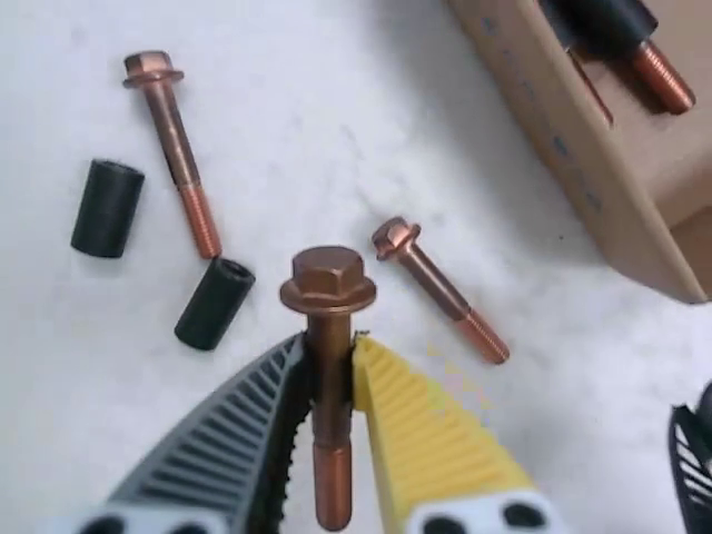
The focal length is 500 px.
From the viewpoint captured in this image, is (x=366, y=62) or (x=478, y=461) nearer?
(x=478, y=461)

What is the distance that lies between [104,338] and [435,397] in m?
0.155

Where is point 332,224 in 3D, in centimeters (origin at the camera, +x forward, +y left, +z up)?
(19.7, 1.0, 1.8)

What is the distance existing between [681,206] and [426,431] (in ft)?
0.529

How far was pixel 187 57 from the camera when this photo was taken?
0.610 ft

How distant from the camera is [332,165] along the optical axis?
0.634 feet

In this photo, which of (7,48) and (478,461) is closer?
(478,461)

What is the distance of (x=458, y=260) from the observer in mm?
201

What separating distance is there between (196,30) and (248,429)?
0.153 m

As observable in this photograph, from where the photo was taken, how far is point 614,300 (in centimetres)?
20.5

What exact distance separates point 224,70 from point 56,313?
117 mm

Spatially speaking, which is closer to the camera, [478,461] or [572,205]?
[478,461]

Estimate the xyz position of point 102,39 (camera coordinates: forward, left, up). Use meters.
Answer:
(0.184, 0.093, 0.084)

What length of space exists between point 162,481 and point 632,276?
0.564 feet

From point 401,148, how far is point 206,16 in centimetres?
8.6

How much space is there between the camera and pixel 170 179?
193 mm

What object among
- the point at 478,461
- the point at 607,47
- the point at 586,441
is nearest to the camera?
the point at 478,461

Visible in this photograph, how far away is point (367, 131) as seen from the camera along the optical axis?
0.628ft

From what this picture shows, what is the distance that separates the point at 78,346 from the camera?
20.5 centimetres

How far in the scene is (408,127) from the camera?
191 millimetres

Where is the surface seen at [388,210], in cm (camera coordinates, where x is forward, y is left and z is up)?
(19.7, -1.2, 2.3)

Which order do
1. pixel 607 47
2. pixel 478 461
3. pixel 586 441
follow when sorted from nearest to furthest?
pixel 478 461 < pixel 607 47 < pixel 586 441

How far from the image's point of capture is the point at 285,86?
18.8cm
